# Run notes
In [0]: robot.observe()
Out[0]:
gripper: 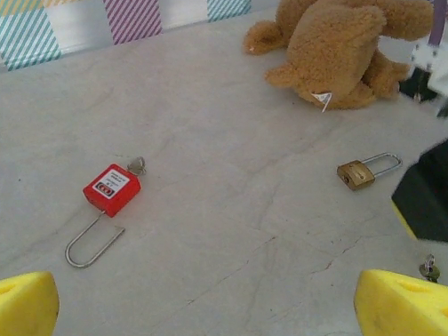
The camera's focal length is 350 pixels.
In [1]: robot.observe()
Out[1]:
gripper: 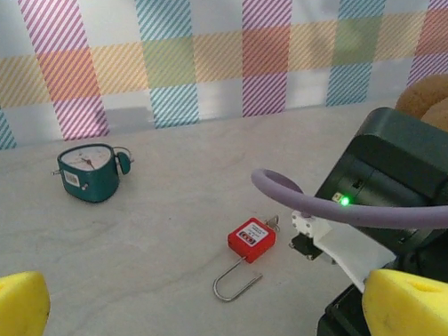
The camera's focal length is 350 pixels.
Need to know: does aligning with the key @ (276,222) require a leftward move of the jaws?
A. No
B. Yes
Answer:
A.
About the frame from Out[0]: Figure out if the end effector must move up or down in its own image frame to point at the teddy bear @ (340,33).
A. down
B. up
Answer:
B.
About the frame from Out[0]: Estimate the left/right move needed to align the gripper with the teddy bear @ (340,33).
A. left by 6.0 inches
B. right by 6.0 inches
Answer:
B.
